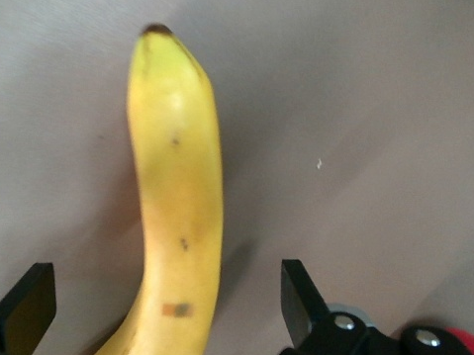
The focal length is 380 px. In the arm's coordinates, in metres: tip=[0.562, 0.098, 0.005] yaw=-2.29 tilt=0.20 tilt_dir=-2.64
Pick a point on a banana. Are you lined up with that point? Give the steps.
Banana: pixel (172, 116)
Where the gripper would land: (170, 269)
Gap right in the picture ≈ 0.000 m
Gap up in the picture ≈ 0.069 m
Picture right, in the arm's axes = (cos(yaw), sin(yaw)) = (cos(-2.29), sin(-2.29)) = (-0.659, -0.752)
Picture up, in the arm's axes = (-sin(yaw), cos(yaw)) = (0.752, -0.659)
Move = gap right × picture right + gap up × picture up = 0.000 × (-0.659, -0.752) + 0.069 × (0.752, -0.659) = (0.052, -0.045) m
Goal = tip + move = (0.562, 0.098) + (0.052, -0.045) = (0.614, 0.053) m
Length of the move = √(0.052² + (-0.045)²) = 0.069 m
Lined up (within 0.02 m)? 0.069 ≥ 0.02, so no
